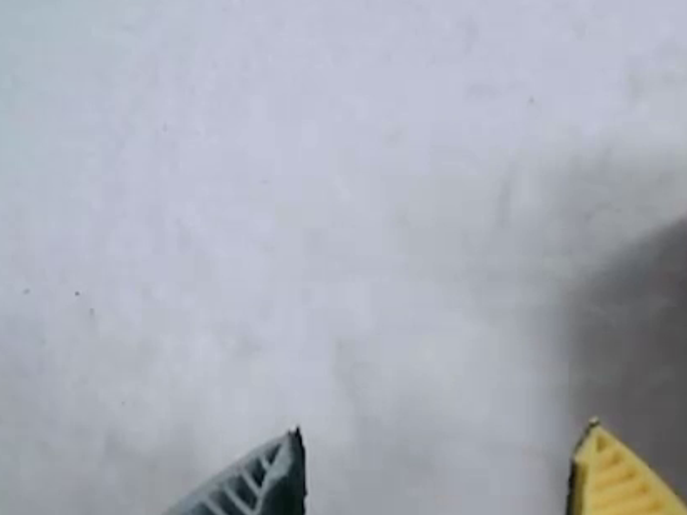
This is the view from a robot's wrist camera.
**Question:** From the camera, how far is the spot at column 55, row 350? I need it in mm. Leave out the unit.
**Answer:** 210

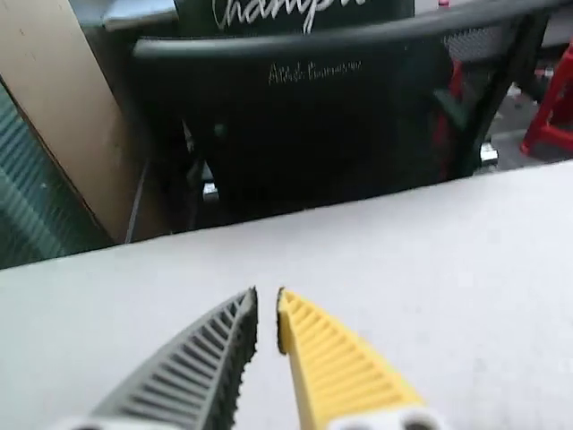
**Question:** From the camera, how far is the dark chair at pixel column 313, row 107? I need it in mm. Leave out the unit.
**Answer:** 481

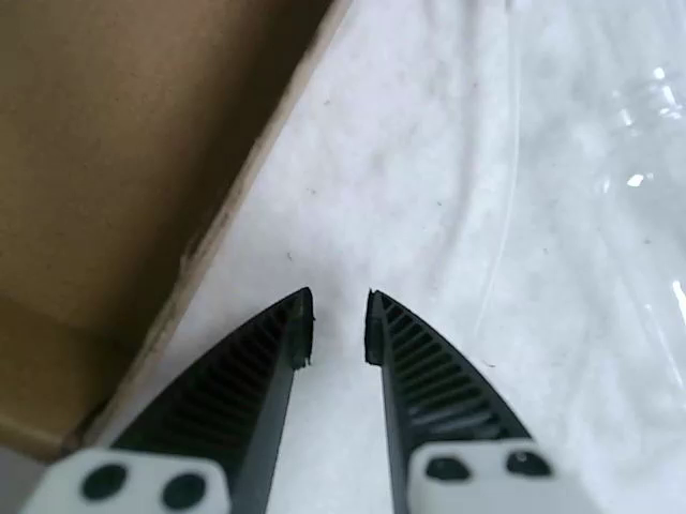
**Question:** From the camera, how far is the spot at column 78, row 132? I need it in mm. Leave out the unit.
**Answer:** 146

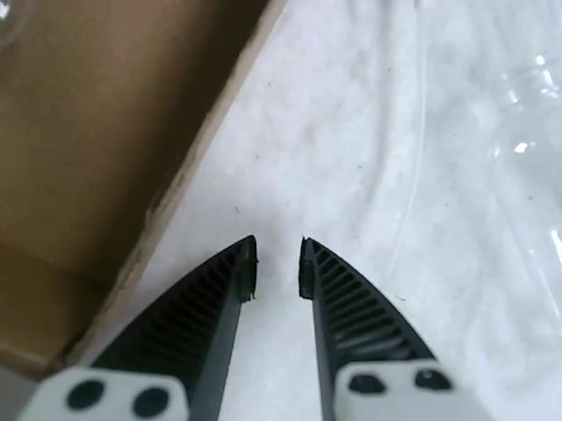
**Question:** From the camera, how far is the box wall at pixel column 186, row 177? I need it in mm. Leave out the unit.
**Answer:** 152

